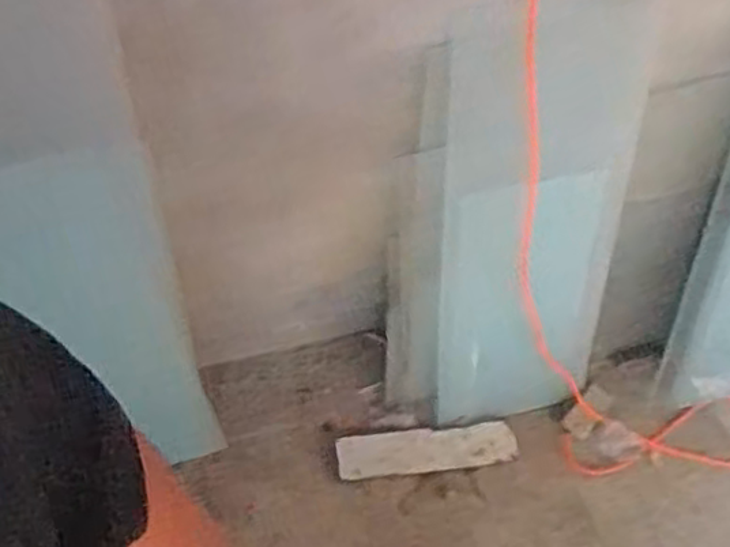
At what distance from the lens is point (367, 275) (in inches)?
61.49

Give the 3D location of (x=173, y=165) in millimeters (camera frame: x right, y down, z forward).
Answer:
(-264, -150, 1197)

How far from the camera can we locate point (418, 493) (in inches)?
63.78

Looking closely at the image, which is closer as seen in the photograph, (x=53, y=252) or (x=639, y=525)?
(x=53, y=252)

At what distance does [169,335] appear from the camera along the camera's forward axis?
1.241 m

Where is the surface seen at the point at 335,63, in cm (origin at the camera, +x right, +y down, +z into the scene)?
(-3.8, -27.4, 113.3)

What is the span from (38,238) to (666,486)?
1.199 meters

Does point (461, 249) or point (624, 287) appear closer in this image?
point (461, 249)

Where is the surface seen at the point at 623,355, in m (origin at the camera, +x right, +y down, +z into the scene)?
(0.531, 0.170, 1.795)

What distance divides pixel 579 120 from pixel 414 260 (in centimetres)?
34.9

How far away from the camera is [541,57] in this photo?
3.917ft

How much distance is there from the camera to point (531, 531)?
5.256ft

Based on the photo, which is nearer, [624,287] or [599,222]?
[599,222]

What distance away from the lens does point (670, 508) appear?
161.0 cm

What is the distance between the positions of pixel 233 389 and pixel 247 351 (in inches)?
3.10

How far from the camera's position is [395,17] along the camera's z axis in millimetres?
1088

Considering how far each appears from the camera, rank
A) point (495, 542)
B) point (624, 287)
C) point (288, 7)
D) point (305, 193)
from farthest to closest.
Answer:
point (624, 287) → point (495, 542) → point (305, 193) → point (288, 7)

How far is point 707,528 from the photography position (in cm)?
159.5

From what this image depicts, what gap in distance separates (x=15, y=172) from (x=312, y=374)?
839mm

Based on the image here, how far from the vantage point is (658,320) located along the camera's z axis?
1740 millimetres

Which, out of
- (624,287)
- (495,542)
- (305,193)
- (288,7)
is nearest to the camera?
(288,7)

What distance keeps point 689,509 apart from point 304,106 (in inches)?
41.13

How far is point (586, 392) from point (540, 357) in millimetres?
247
